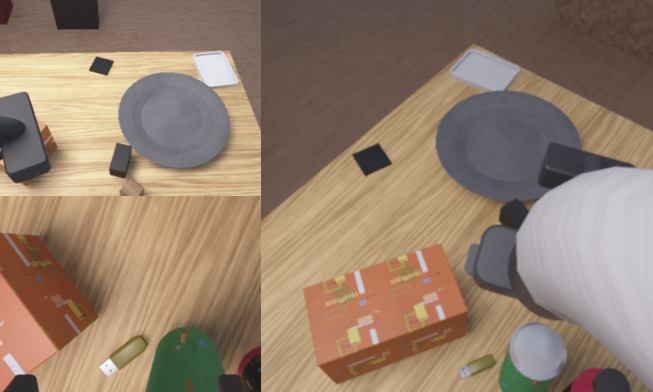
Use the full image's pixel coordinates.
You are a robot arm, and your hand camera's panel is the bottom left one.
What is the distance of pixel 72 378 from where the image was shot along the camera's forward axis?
291 mm

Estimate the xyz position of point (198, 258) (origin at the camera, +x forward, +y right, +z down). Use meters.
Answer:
(0.258, 0.057, -0.030)

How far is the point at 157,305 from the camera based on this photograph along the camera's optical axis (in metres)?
0.269

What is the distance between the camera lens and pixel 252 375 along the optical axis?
0.227 meters

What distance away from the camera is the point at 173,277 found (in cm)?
26.3

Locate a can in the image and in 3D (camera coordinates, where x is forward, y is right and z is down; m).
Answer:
(182, 386), at (0.154, 0.025, 0.044)

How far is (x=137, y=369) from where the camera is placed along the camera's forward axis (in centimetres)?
28.0

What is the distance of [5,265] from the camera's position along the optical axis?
20.0cm

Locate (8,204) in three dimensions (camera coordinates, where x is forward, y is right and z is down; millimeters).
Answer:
(277, -105, -78)

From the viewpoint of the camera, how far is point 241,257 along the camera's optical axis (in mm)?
252

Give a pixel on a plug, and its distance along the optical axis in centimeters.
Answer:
(124, 355), 27.1 centimeters

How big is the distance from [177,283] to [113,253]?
60mm

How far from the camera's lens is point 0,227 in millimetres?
281
